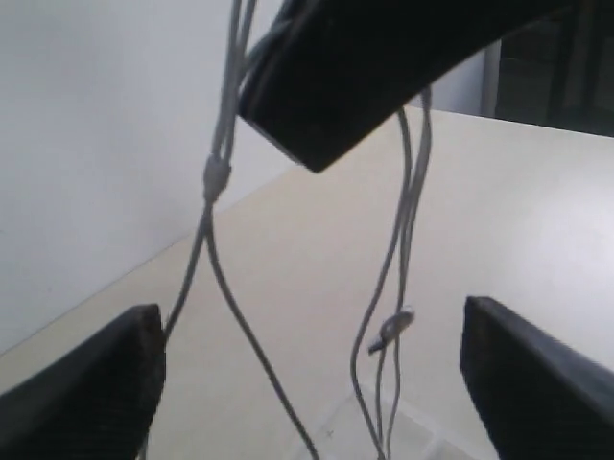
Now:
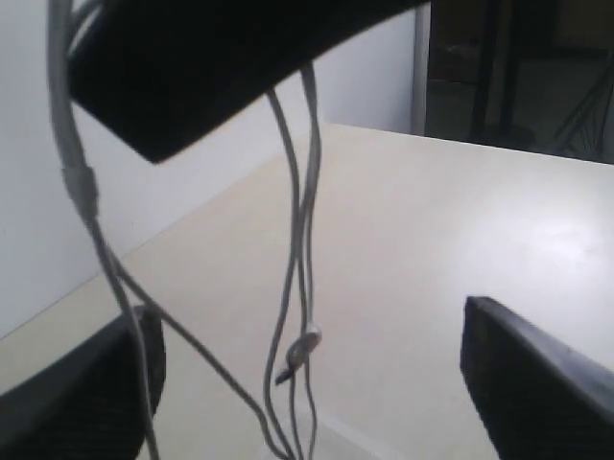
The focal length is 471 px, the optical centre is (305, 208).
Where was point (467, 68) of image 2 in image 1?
[546, 46]
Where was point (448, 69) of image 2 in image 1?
[524, 47]
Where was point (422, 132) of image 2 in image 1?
[494, 113]
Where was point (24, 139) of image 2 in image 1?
[112, 118]
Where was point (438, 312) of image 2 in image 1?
[502, 299]
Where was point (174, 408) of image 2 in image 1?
[241, 371]
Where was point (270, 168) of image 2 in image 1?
hidden
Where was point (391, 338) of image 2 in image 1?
[451, 322]
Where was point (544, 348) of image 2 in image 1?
on the gripper
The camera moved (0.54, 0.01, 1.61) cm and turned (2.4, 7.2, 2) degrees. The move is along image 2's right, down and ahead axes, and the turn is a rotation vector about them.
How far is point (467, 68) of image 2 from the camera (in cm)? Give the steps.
Match in image 1: (546, 46)
Lens distortion: small
Without the rotation = (546, 46) rotated by (-2.4, -7.2, -2) degrees = (468, 69)
Parallax in x = 468 − 467 = 1 px, too small to triangulate
Estimated depth ≈ 305.9 cm
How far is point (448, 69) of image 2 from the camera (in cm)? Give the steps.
Match in image 1: (524, 47)
Lens distortion: small
Without the rotation = (524, 47) rotated by (-2.4, -7.2, -2) degrees = (448, 70)
Parallax in y = 70 − 69 = 1 px, too small to triangulate
Estimated depth ≈ 314.0 cm
